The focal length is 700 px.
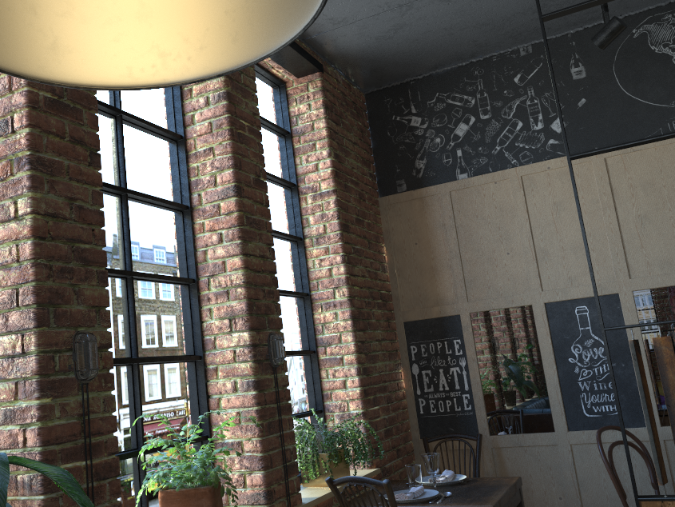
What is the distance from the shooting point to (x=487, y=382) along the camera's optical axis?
4.61m

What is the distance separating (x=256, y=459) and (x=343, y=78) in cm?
280

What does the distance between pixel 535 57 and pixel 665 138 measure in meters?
2.15

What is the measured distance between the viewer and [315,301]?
13.9ft

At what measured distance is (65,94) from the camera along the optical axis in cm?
216

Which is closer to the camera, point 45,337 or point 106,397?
point 45,337

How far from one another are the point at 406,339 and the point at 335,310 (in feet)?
2.71

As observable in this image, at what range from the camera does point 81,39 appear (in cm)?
108

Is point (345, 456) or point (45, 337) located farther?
point (345, 456)

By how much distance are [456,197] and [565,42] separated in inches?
46.5

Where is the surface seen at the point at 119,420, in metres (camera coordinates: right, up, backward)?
(-0.81, -0.62, -2.57)

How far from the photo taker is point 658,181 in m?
4.36

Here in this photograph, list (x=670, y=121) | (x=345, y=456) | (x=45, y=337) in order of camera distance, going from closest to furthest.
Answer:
(x=45, y=337) < (x=345, y=456) < (x=670, y=121)

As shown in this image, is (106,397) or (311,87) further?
(311,87)

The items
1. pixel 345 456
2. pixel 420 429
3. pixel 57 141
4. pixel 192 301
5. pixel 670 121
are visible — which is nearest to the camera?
pixel 57 141

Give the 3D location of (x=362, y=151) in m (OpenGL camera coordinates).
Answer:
(0.16, 0.70, -4.86)

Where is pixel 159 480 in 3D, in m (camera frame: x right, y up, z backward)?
(-0.63, -0.81, -2.48)

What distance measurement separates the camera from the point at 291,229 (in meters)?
4.27

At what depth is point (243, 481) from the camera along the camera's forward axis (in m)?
2.95

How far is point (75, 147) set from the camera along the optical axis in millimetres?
2162

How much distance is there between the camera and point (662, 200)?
171 inches

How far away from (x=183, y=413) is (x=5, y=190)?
1.32 m

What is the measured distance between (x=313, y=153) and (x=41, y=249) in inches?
101
